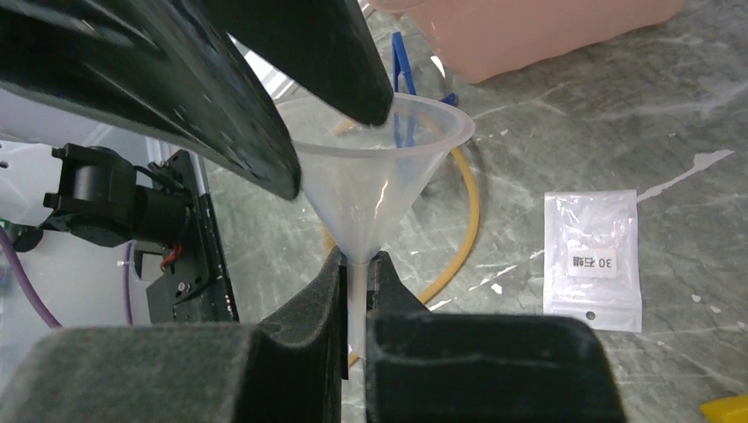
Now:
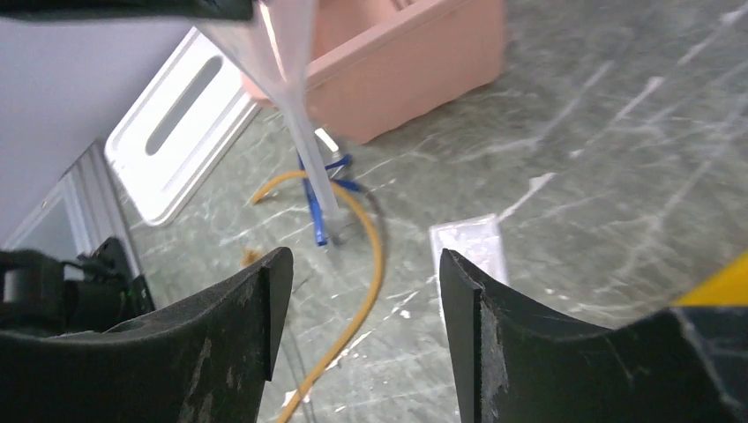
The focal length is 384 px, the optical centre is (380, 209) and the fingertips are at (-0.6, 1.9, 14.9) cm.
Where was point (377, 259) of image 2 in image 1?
[472, 220]
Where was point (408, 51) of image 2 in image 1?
out of view
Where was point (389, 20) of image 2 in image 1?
out of view
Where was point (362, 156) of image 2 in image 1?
[469, 98]
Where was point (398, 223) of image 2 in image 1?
[504, 183]
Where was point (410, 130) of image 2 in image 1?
[536, 74]
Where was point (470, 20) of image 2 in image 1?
out of view
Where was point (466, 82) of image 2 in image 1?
[627, 19]
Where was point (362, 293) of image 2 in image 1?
[448, 255]
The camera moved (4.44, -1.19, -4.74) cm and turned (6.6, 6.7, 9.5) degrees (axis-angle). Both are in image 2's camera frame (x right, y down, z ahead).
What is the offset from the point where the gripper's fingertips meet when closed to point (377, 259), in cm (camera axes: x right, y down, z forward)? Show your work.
Same point in image 1: (472, 220)
Lens distortion: small
Corrected for the turn = (472, 220) rotated by (-6.6, -6.7, -9.5) degrees = (430, 252)
Disparity in x = 430 − 377 = 53 px
Pixels from centre = 430 − 380 = 50 px
Depth = (focal length × move right − pixels from centre × move ahead) ÷ disparity = (384 × 4.44 − 50 × (-4.74)) ÷ 53 = (1704.96 − (-237)) ÷ 53 = 1941.96 ÷ 53 = 36.6 cm
Right of the camera = (x − centre x) × depth ÷ focal length = (377 − 380) × 36.6 ÷ 384 = -0.3 cm
Down from the camera = (y − centre y) × depth ÷ focal length = (259 − 209) × 36.6 ÷ 384 = 4.8 cm
Offset = (right, down, depth) − fingertips = (-0.3, 4.8, 36.6) − (-0.6, 1.9, 14.9) = (0.3, 2.9, 21.7) cm
Would the fingertips close on that exact spot? no
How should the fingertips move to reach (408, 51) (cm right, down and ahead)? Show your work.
Same point in image 1: out of view, so can't triangulate
Depth by eye ≈ 27.8 cm
Right of the camera = (x − centre x) × depth ÷ focal length = (408 − 380) × 27.8 ÷ 384 = 2.0 cm
Down from the camera = (y − centre y) × depth ÷ focal length = (51 − 209) × 27.8 ÷ 384 = -11.4 cm
Offset = (right, down, depth) − fingertips = (2.0, -11.4, 27.8) − (-0.6, 1.9, 14.9) = (2.6, -13.3, 12.9) cm
Would the fingertips close on that exact spot? no
